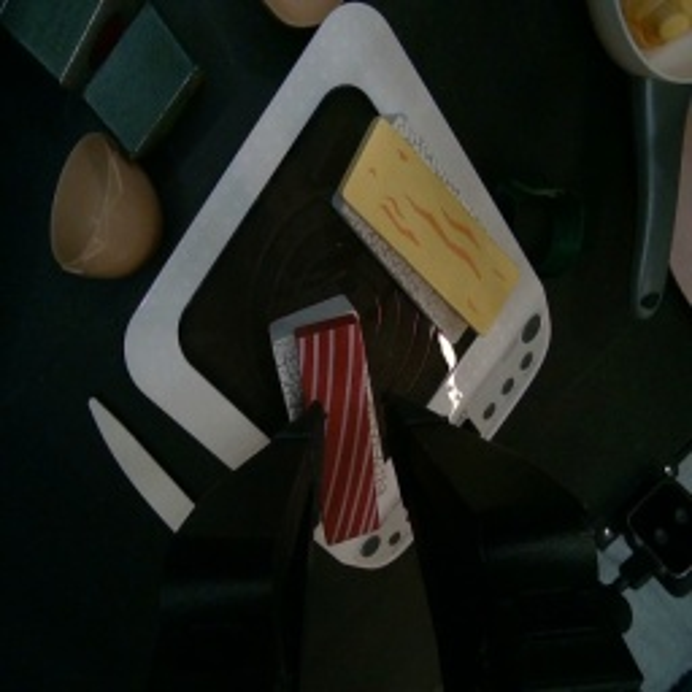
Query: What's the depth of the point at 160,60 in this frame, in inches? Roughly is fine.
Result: 6 inches
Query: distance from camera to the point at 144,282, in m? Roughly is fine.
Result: 0.20 meters
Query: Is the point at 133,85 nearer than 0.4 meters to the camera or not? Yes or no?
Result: yes
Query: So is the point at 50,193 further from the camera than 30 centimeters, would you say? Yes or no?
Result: no
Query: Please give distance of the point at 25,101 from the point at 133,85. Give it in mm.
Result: 58 millimeters
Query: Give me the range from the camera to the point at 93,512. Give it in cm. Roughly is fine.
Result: 23 centimeters
